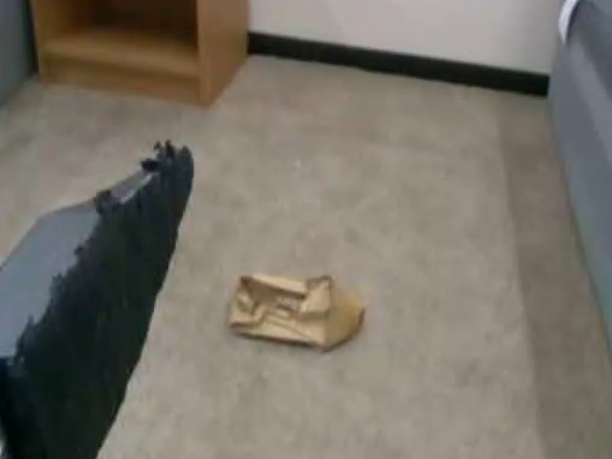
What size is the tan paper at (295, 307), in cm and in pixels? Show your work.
Real span ≈ 18.1 cm
Opposite edges: (232, 296), (363, 320)
Span in the image = √((363 - 232)² + (320 - 296)²) = 133 px
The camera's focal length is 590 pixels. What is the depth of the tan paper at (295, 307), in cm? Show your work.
Depth = focal length · real span / span in the image = 590 · 18.1 / 133 = 80.3 cm
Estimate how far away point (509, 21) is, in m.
1.542
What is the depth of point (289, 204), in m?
1.072
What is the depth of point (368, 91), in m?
1.506
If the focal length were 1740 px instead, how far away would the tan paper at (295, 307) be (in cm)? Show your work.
Depth = focal length · real span / span in the image = 1740 · 18.1 / 133 = 236.8 cm
